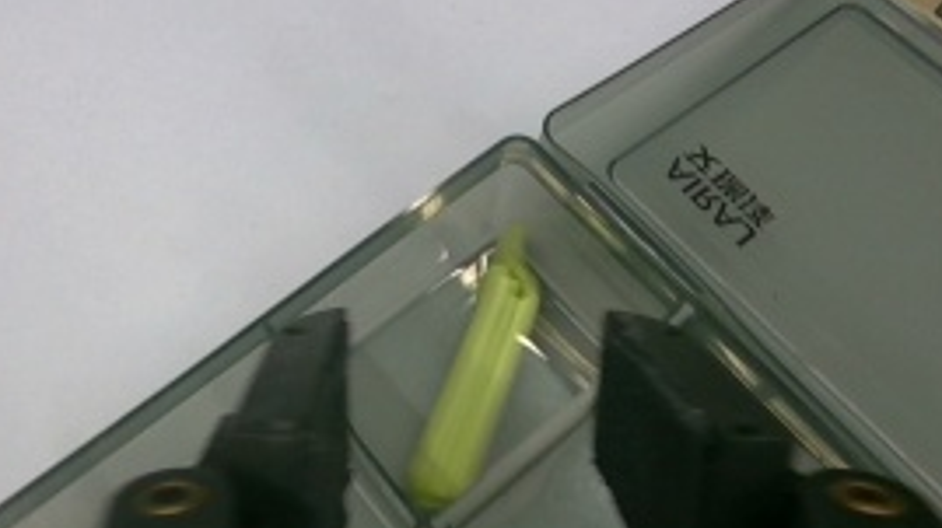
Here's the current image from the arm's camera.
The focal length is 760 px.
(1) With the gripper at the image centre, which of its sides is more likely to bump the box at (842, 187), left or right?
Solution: Right.
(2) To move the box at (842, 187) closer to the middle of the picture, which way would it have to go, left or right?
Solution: Left.
